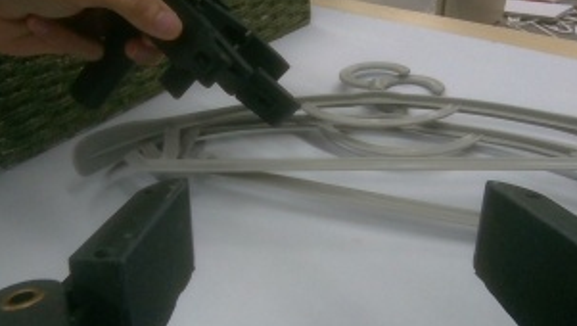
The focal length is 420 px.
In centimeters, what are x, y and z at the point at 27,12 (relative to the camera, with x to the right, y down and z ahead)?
(-15.0, -8.7, 24.3)

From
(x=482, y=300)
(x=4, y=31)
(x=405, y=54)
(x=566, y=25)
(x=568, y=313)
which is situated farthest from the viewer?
(x=566, y=25)

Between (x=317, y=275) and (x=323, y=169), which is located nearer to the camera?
(x=317, y=275)

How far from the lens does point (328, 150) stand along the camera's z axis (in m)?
0.32

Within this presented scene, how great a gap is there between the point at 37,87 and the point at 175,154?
0.13 metres

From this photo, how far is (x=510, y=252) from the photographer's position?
3.43 inches

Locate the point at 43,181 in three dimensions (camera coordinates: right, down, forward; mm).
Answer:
(-190, 14, 325)

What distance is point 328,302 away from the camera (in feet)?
0.70

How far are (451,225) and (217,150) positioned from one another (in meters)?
0.18

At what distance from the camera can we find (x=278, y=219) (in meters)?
0.27

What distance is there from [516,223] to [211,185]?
23.6 cm

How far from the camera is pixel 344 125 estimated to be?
329 millimetres

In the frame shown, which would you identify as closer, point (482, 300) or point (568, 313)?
point (568, 313)

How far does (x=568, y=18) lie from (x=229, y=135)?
2243mm

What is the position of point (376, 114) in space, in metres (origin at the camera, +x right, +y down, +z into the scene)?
(0.074, -0.041, 0.347)

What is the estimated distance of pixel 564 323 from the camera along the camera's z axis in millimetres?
72

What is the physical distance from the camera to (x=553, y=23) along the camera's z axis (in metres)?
1.98

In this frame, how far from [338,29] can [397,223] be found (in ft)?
1.05

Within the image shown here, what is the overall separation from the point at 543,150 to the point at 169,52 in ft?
0.83

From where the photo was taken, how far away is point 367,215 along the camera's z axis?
259 mm

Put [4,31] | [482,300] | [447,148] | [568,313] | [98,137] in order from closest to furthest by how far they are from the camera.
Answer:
[568,313] → [482,300] → [4,31] → [447,148] → [98,137]

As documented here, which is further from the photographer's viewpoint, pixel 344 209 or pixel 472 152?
pixel 472 152

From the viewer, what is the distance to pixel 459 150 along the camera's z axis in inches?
11.62
